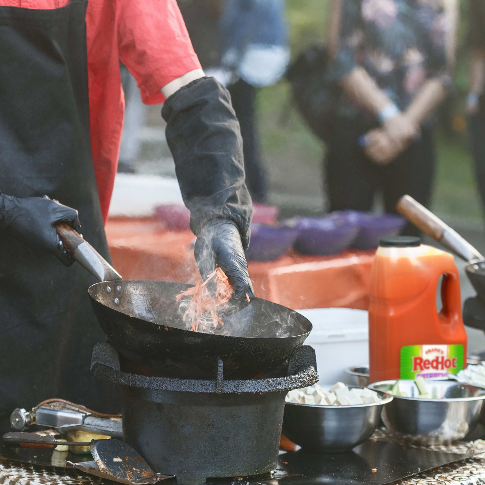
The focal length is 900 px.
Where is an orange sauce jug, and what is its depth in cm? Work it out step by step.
Pixel: (413, 312)
Edges: (409, 237), (419, 376)
Span in the image = √((419 - 409)² + (376 - 237)²) = 139 px
True span ≈ 25.6 cm
Distance = focal length × true span / span in the image = 900 × 25.6 / 139 = 165.8 cm
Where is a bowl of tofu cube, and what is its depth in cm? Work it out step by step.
Pixel: (332, 416)
Edges: (283, 424), (391, 399)
Span in the image = √((391 - 283)² + (424 - 399)²) = 111 px
True span ≈ 17.6 cm
Distance = focal length × true span / span in the image = 900 × 17.6 / 111 = 142.7 cm
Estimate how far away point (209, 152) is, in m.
1.59
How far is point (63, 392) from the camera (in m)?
1.68
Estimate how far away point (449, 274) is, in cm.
170.6
